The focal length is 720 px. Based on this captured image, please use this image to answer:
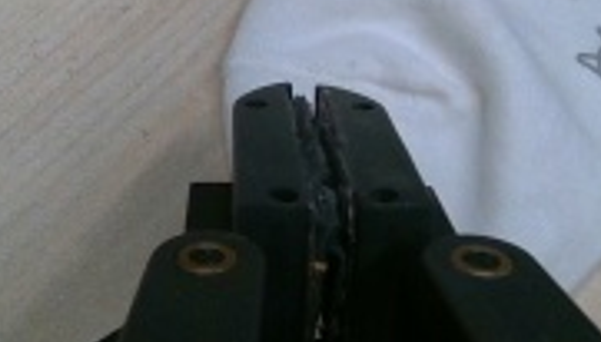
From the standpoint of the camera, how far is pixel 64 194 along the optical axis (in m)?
0.107

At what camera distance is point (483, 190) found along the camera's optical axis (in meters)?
0.119

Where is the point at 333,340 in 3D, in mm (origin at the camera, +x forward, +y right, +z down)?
(76, 3, 17)

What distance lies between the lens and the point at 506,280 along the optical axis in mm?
63

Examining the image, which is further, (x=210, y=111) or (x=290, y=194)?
(x=210, y=111)

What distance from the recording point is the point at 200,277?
0.203 feet

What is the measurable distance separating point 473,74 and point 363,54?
2.0cm

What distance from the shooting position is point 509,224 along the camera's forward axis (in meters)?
0.119

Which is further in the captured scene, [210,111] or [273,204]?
[210,111]

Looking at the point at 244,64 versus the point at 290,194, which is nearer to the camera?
the point at 290,194

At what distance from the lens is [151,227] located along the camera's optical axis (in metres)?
0.108

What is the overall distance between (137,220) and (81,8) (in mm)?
38

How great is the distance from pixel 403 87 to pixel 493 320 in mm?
69

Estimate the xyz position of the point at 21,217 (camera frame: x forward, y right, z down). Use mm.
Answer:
(104, -41, 7)

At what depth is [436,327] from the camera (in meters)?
0.064

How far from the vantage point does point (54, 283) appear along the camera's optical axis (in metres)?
0.102

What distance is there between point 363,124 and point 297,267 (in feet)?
0.075

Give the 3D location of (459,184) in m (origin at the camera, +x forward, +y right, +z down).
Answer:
(0.115, 0.025, 0.002)

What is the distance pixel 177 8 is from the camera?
0.400 feet

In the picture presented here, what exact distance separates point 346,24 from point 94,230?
0.183ft

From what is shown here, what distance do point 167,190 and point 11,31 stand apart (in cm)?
3.7
